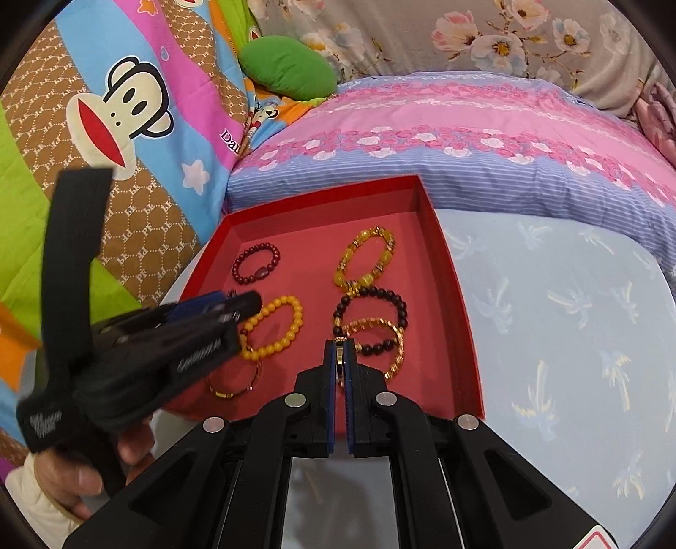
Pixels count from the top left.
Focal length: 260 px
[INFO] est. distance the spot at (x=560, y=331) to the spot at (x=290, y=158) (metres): 0.438
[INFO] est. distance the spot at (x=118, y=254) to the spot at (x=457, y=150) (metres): 0.481
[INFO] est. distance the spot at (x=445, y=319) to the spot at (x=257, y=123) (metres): 0.592
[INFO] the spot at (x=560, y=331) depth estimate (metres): 0.151
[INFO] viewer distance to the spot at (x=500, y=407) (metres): 0.137
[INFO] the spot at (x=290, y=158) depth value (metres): 0.400
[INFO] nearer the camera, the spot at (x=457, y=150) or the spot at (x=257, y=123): spot at (x=457, y=150)
